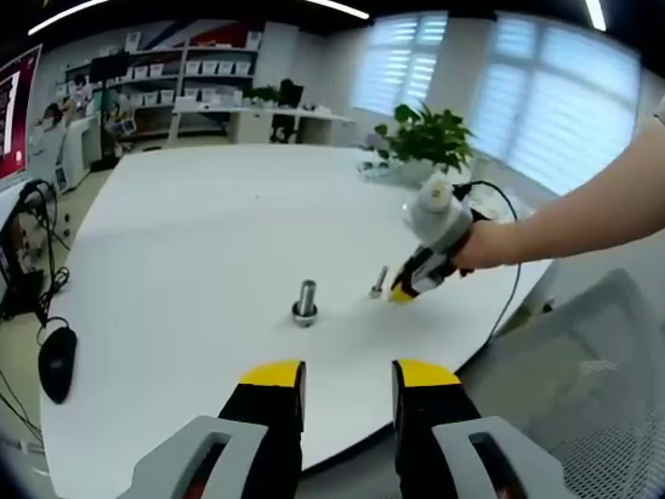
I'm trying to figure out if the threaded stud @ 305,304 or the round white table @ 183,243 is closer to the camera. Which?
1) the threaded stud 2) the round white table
1

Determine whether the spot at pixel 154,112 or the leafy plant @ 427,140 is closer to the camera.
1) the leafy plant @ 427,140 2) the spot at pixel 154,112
1

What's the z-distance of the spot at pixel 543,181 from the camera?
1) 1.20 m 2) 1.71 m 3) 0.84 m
2

